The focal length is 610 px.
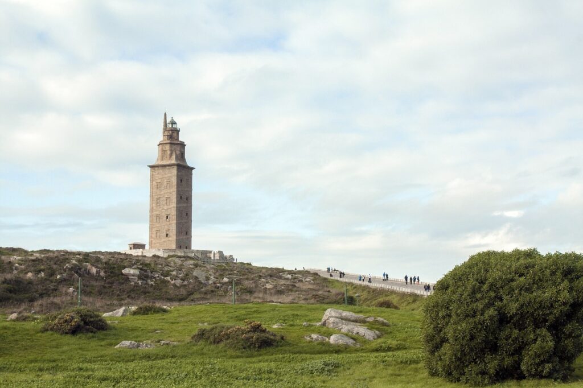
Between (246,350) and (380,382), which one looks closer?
(380,382)

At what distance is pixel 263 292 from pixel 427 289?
18580mm

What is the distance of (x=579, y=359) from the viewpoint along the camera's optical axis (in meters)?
27.9

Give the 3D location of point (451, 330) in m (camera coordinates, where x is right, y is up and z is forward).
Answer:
(6.29, -5.37, 24.09)

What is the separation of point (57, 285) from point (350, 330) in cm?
4016

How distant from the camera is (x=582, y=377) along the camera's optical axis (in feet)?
79.5

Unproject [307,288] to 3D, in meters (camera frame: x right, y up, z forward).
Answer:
(1.89, -11.46, 74.00)

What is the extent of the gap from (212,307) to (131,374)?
61.4 feet

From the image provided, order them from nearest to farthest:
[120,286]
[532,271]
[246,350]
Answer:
1. [532,271]
2. [246,350]
3. [120,286]

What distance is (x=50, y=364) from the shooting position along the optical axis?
91.0 ft

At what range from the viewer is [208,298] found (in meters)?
65.2

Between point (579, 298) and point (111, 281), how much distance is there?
55.7m

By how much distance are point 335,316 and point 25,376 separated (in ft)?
58.1

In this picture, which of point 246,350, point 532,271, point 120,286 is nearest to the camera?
point 532,271

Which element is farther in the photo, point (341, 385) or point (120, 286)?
point (120, 286)

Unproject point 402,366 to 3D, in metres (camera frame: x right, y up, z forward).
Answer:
(4.97, -7.73, 27.47)

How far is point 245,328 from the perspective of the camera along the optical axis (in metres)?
32.2

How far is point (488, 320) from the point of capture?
76.7ft

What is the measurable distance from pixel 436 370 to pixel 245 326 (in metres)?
11.1

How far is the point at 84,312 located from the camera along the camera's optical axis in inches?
1362

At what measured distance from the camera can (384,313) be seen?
1626 inches

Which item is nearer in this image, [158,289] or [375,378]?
[375,378]

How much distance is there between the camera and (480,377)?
77.2 feet
